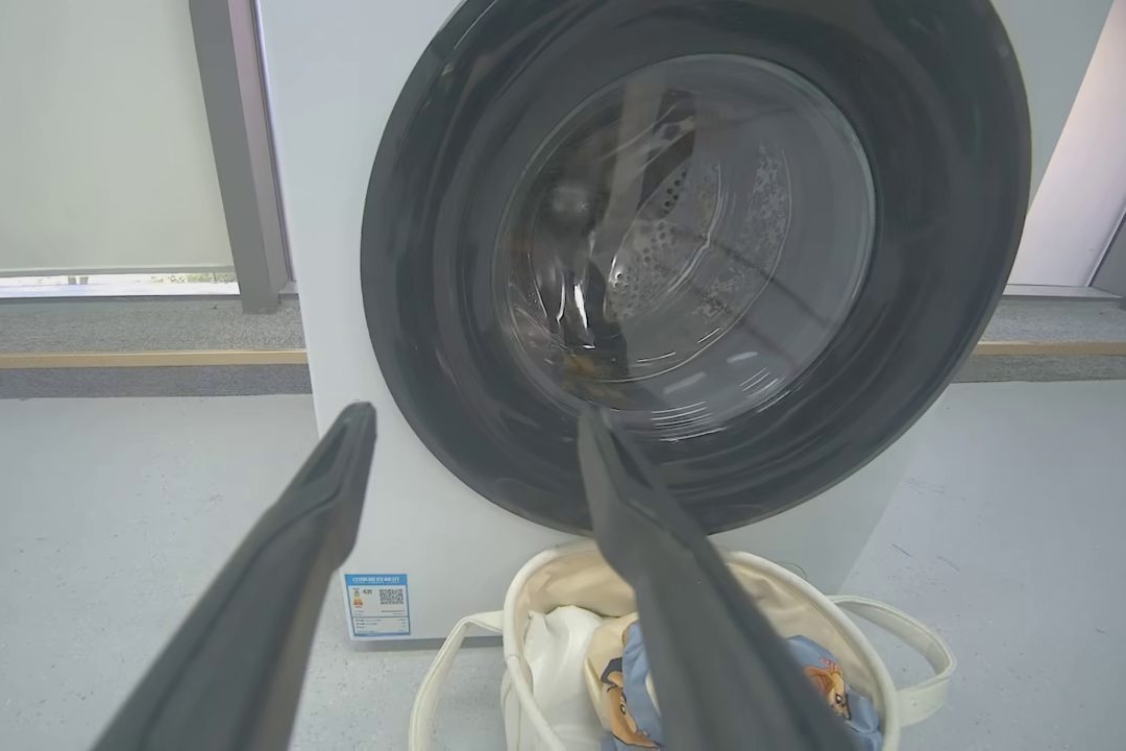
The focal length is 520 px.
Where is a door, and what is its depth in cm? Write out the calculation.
Location: (951, 209)
Edges: (362, 266), (1010, 266)
Size in the image = 1010 - 362 = 648 px
True size ≈ 47.0 cm
Depth = focal length × true size / size in the image = 520 × 47.0 / 648 = 37.7 cm
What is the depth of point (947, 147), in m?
0.331
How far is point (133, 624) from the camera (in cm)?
63.8
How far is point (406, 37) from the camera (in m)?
0.308
